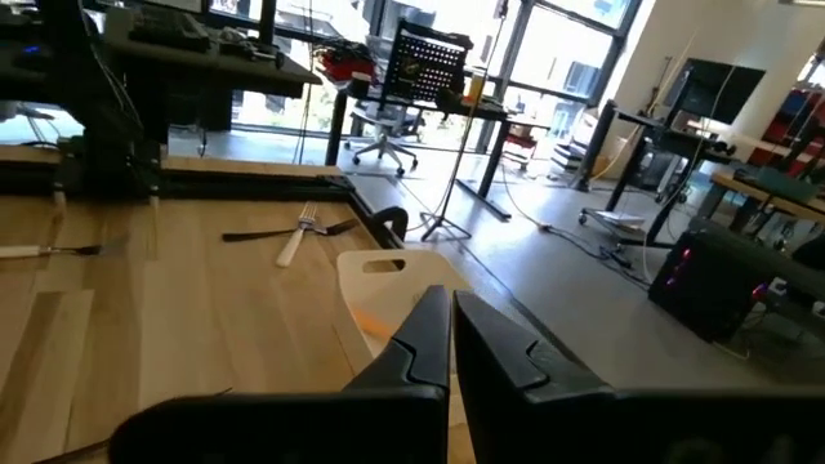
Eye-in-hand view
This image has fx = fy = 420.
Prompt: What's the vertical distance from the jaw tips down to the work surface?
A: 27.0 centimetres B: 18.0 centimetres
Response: A

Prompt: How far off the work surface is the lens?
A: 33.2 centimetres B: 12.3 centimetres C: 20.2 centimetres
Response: A

